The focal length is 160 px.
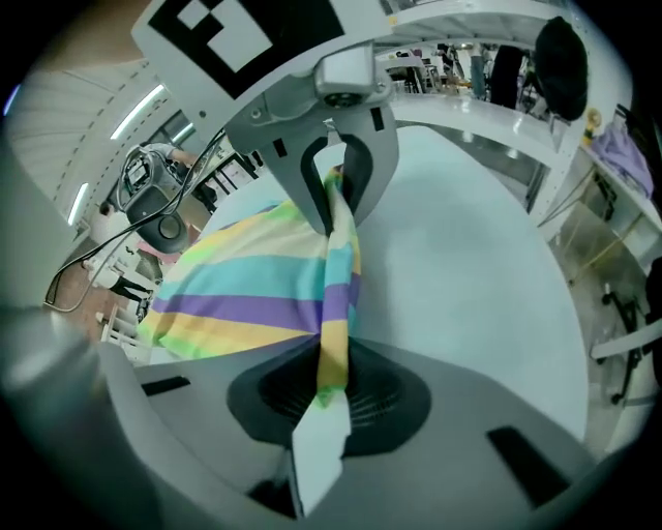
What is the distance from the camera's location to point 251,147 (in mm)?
75

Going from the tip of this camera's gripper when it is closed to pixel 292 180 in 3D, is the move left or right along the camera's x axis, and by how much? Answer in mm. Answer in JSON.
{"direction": "left", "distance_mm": 22}

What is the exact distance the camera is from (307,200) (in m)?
0.117

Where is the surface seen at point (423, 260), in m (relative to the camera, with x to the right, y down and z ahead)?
(0.084, -0.001, 0.132)

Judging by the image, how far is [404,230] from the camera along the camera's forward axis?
0.156 m

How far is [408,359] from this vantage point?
0.356ft

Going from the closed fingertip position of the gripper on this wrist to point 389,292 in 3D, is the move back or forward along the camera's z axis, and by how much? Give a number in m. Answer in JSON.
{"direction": "forward", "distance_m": 0.022}

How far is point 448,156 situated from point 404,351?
11.40 inches

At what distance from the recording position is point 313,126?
0.242ft

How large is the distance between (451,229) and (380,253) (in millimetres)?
80

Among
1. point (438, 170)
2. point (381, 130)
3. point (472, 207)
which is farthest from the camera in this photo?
point (438, 170)

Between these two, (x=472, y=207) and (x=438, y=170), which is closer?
(x=472, y=207)

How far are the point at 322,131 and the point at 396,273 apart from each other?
0.405ft

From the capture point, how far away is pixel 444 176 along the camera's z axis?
0.175 metres

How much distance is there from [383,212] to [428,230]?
0.058 metres

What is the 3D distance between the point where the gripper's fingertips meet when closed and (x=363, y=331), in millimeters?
35

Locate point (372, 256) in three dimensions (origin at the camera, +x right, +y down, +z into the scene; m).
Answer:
(0.040, -0.005, 0.152)

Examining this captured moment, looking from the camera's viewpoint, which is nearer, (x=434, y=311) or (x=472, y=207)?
(x=434, y=311)

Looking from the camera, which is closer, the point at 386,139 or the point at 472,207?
the point at 386,139

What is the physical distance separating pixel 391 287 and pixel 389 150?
0.351ft

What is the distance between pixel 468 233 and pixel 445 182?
0.089 meters

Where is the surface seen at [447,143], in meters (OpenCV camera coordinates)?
(0.217, -0.223, 0.213)

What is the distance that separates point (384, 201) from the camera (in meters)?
0.190

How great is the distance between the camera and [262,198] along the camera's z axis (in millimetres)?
326

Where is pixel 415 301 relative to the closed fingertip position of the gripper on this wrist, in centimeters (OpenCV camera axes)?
(7.4, -2.0, 1.1)

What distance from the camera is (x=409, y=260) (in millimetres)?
138

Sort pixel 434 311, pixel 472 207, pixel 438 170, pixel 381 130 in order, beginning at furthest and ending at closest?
1. pixel 438 170
2. pixel 472 207
3. pixel 434 311
4. pixel 381 130
